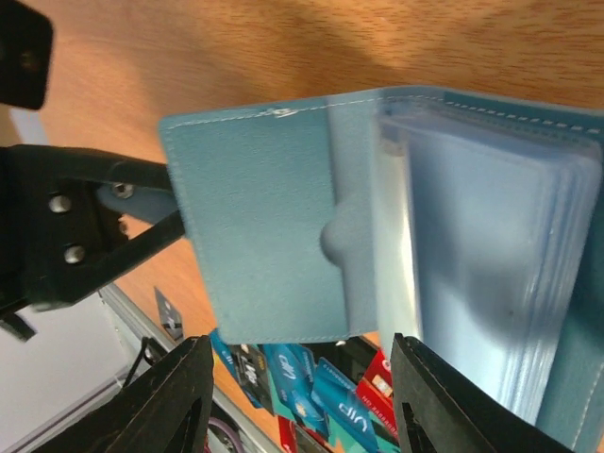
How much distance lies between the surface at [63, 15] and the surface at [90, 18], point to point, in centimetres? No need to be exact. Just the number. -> 5
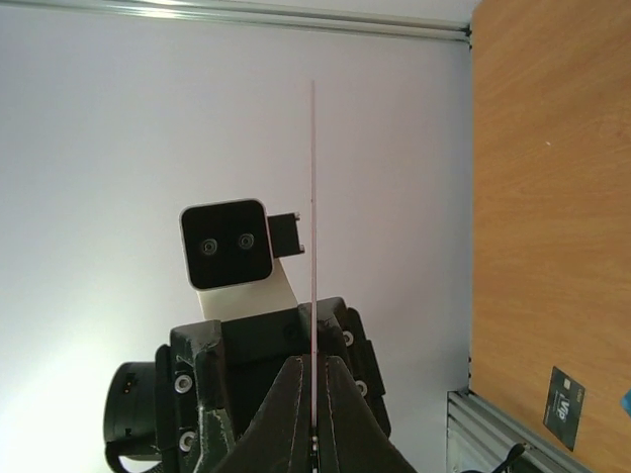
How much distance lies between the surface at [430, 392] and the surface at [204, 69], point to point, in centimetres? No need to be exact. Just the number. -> 76
